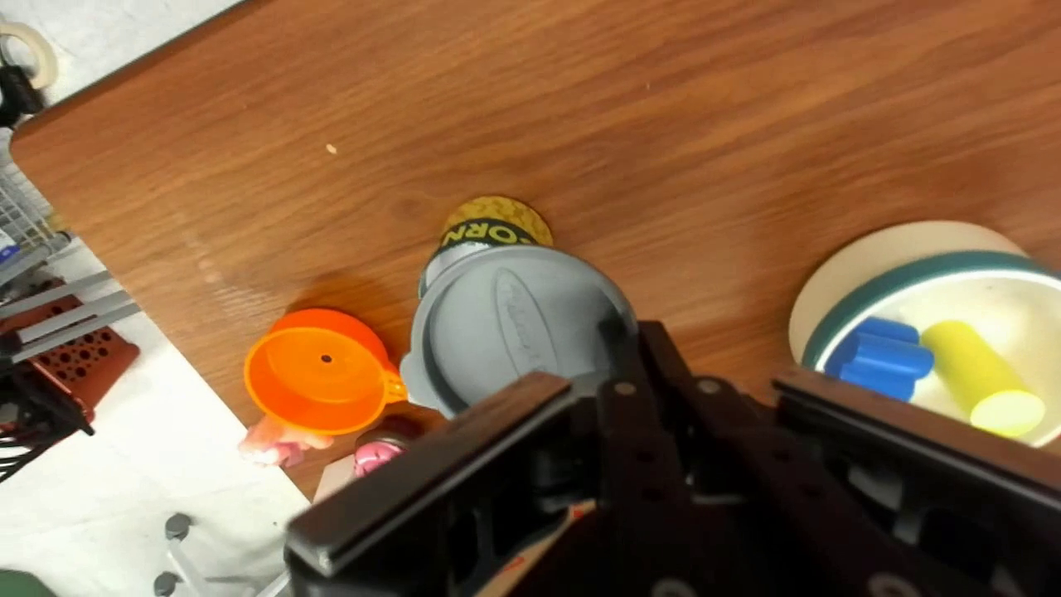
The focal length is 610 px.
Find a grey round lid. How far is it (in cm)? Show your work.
Location: (514, 309)
Edges: (410, 350), (618, 288)
Size in pixels = √((618 − 410)² + (350 − 288)²) = 217 px
Real size ≈ 6.5 cm
Distance = focal length × real size ÷ size in pixels = 610 × 6.5 ÷ 217 = 18.3 cm
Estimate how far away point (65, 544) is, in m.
2.067
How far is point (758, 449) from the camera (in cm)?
10.0
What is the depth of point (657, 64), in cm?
28.1
